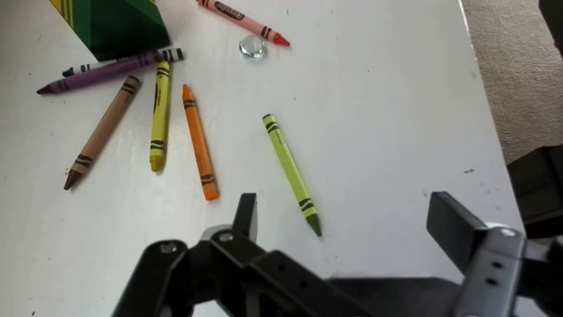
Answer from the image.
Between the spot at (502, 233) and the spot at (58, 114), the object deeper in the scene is the spot at (58, 114).
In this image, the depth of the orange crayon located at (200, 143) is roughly 8.8 inches.
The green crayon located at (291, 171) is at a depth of 8.6 inches.
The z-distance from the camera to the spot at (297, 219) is 8.3 inches.
